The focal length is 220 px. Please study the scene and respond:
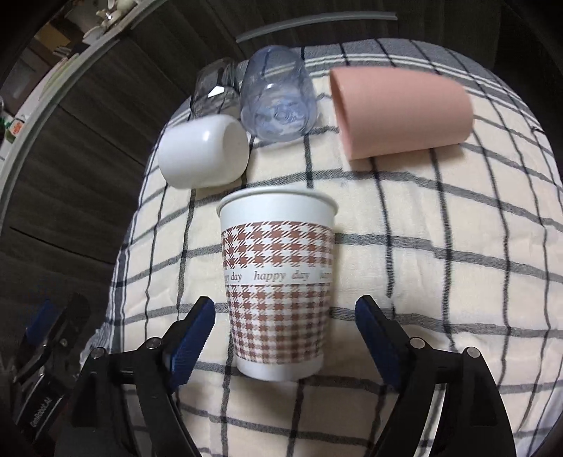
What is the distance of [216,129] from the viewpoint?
0.146 meters

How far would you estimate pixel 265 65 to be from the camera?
0.510ft

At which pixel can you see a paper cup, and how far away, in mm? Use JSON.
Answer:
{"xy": [278, 281], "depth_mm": 99}

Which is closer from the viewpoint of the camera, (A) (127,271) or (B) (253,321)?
(B) (253,321)

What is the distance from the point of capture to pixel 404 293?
123 mm

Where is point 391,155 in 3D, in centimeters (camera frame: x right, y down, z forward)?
(8.7, -7.0, 15.2)

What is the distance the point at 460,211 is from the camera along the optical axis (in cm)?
12.2

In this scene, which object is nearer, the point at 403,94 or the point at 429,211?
the point at 403,94

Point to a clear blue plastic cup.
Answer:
(278,109)

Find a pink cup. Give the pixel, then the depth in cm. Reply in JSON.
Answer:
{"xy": [401, 116], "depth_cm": 10.5}

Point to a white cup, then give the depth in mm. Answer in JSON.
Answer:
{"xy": [204, 155], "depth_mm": 150}

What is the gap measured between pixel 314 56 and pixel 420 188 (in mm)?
253

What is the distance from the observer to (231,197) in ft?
0.351

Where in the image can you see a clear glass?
(211, 91)

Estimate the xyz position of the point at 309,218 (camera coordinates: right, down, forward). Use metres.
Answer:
(0.012, -0.011, 0.103)

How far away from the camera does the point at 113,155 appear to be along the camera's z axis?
0.544 metres

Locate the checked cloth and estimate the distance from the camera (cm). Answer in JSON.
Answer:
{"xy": [440, 267], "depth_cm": 11.9}

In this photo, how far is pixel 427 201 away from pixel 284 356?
14.2 cm

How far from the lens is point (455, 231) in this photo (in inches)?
4.74

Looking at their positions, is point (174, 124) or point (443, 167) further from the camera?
point (174, 124)

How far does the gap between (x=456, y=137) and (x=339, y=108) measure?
10.0 cm

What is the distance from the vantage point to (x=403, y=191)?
14.3 cm

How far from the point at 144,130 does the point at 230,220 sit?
88.2cm
